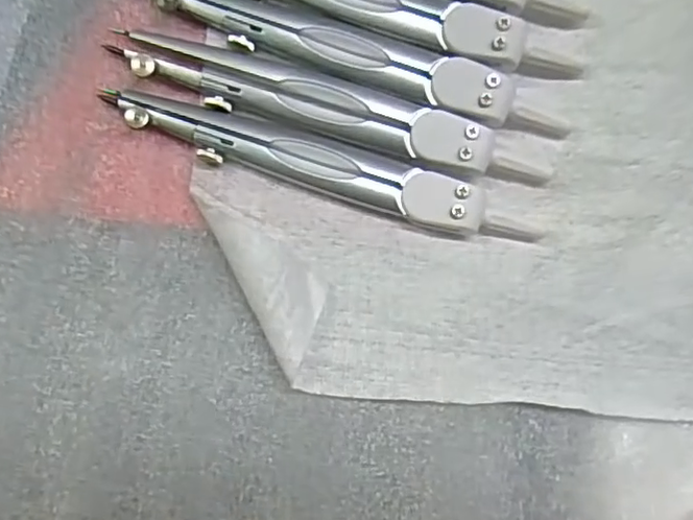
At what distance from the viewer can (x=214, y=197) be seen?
7.45 inches

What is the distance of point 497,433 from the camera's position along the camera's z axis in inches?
7.07

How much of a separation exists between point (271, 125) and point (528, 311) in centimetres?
9.1

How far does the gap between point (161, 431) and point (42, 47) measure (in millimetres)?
116

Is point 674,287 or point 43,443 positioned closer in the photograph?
point 43,443

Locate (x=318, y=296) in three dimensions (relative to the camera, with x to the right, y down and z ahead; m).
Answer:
(-0.008, 0.010, 0.178)

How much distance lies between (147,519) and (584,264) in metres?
0.14

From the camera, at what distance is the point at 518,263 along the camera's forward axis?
18.9 centimetres

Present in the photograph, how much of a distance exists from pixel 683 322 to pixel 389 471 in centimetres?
10.0

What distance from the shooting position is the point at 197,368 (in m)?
0.17

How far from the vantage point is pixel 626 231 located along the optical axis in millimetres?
195

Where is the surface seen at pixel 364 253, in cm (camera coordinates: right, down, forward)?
(0.5, -0.2, 18.6)

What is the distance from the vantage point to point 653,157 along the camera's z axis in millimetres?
194

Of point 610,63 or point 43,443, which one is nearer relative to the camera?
point 43,443

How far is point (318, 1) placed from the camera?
18.8 centimetres

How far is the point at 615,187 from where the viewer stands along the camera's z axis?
0.19 m

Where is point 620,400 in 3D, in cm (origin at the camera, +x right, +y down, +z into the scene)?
(8.0, 4.1, 19.2)

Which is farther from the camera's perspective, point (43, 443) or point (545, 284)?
point (545, 284)

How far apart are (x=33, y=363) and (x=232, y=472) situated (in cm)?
6.0

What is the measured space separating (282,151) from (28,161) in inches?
2.85

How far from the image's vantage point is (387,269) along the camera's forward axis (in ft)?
0.61
